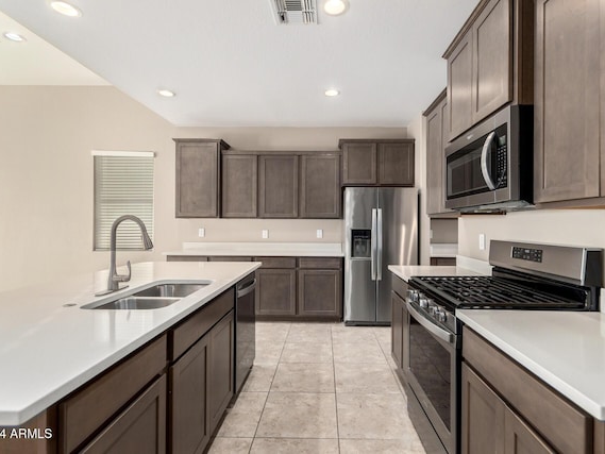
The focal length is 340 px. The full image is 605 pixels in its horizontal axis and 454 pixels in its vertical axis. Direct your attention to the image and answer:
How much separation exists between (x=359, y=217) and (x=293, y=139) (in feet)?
5.33

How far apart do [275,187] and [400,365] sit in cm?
289

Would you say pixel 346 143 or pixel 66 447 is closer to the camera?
pixel 66 447

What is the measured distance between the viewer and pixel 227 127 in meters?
5.02

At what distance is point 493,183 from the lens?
5.19 ft

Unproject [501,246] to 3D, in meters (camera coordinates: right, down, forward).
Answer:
(1.22, 0.12, 2.01)

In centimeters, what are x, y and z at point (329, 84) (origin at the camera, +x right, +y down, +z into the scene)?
(27, -142, 335)

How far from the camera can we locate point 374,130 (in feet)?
16.0

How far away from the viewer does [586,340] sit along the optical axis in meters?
0.99

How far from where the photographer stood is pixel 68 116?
5075 mm

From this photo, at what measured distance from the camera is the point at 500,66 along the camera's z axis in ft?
5.25

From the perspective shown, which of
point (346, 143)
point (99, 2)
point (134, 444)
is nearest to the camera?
point (134, 444)

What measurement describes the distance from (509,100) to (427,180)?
187cm

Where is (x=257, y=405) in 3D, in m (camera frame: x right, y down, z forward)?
(-0.31, 1.25, 2.38)

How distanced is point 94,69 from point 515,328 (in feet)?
12.3

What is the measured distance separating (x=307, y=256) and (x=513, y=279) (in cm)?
275

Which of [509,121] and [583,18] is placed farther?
[509,121]

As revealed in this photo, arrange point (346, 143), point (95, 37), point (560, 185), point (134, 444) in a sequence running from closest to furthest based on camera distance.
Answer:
1. point (134, 444)
2. point (560, 185)
3. point (95, 37)
4. point (346, 143)

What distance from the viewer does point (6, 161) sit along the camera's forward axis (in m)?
5.08

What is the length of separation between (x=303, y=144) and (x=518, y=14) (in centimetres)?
360

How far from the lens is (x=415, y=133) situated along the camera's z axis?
4.41m

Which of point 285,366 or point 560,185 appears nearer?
point 560,185

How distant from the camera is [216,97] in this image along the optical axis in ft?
12.5
